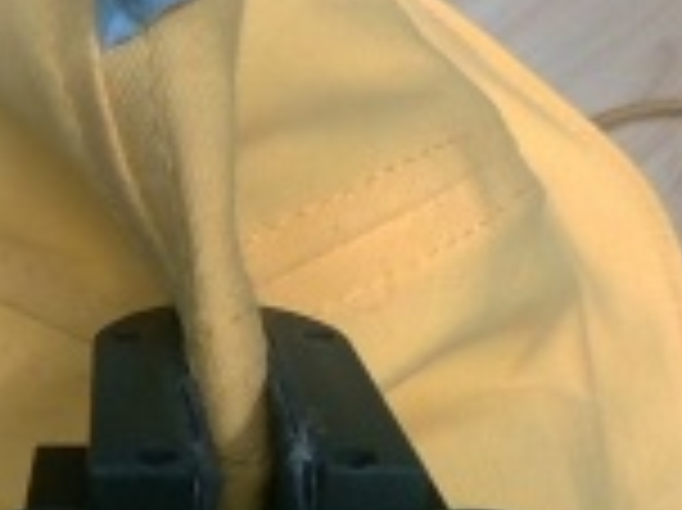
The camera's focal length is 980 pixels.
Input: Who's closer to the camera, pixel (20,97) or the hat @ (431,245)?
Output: pixel (20,97)
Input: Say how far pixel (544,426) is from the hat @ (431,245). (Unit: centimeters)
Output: 3.1 centimeters
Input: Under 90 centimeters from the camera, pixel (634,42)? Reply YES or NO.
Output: YES
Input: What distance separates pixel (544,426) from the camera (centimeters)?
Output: 14.9 centimeters
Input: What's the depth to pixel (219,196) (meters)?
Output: 0.098 meters
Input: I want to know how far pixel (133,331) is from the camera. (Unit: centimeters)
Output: 10.8 centimeters
